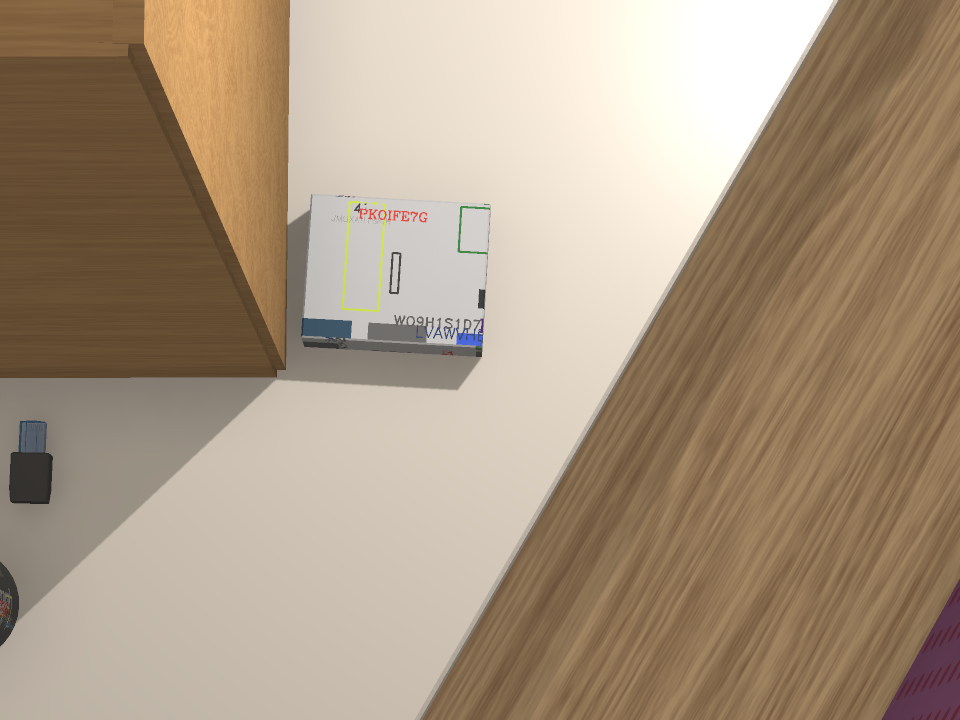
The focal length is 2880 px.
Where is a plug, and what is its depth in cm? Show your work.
Location: (31, 466)
Edges: (29, 503), (33, 420)
Size in pixels = sqrt((33 - 29)^2 + (503 - 420)^2) = 83 px
Real size ≈ 3.9 cm
Distance from the camera = focal length * real size / size in pixels = 2880 * 3.9 / 83 = 135.3 cm
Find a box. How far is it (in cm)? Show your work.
Location: (396, 275)
Edges: (306, 270), (485, 280)
Size in pixels = sqrt((485 - 306)^2 + (280 - 270)^2) = 179 px
Real size ≈ 8.3 cm
Distance from the camera = focal length * real size / size in pixels = 2880 * 8.3 / 179 = 133.5 cm
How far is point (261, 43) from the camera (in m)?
1.208
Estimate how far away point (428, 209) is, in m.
1.336
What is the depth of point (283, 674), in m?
1.329
